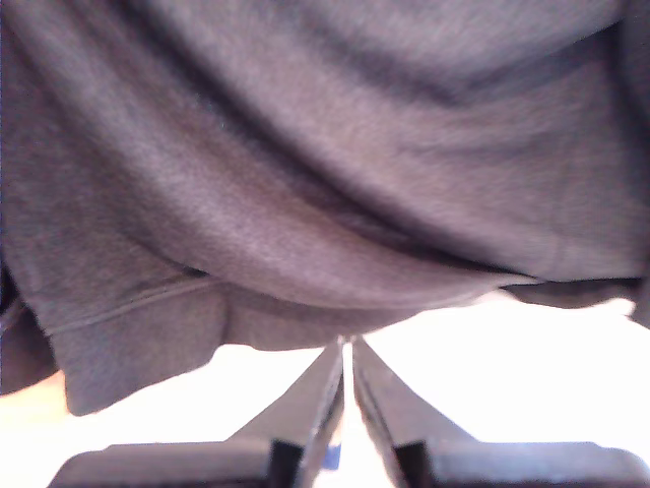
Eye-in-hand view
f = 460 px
In this photo, does the point at (471, 339) lie less than 300 mm from the point the shot was taken from? (yes/no)
Answer:
no
Does the point at (582, 380) fall at a range of less than 900 mm from the camera? (yes/no)
Answer:
yes
How distant is the point at (409, 398) from the point at (328, 406) (millimetres)? Number only.
Answer:
17
Please verify whether the lens is less than 570 mm from the point at (574, 416). (yes/no)
Answer:
yes
Where along the depth axis is the point at (328, 406), counting from the camera (millimetres)? Number only.
Answer:
97
Quick one: depth of the point at (409, 398) (millimetres)? Number only.
Answer:
93
How far is the point at (572, 431) from me, looking through this camera (millimetres)? Number only.
Answer:
345
